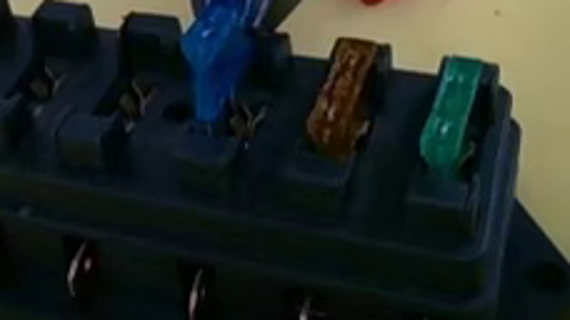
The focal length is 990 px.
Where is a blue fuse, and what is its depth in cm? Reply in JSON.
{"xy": [216, 51], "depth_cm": 13.4}
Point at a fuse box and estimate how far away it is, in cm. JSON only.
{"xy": [226, 226], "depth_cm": 13.1}
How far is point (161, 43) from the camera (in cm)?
14.7
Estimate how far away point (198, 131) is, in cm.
13.7
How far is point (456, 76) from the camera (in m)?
0.13
